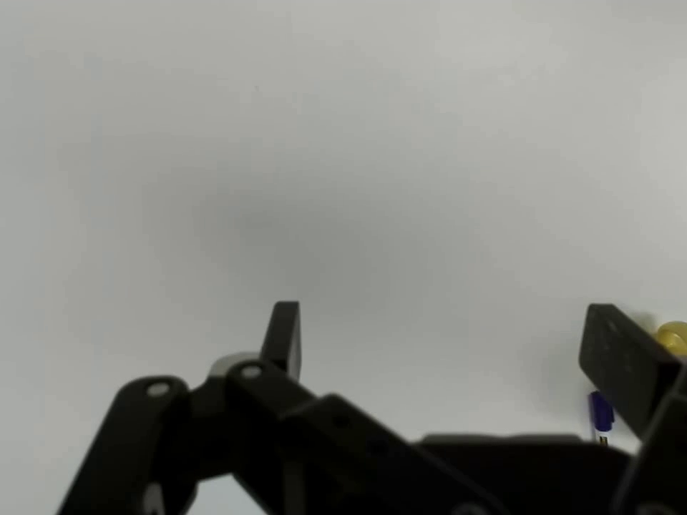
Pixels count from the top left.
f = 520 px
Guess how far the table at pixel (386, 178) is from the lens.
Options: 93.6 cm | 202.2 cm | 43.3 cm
43.3 cm
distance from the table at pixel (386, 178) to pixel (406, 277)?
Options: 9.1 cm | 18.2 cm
9.1 cm
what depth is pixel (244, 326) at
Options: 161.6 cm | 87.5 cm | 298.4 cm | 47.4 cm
47.4 cm
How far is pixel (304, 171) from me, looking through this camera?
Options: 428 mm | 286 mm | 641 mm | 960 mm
428 mm
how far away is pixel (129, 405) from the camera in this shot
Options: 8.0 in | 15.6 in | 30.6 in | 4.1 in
4.1 in
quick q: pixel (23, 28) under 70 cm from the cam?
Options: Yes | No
Yes
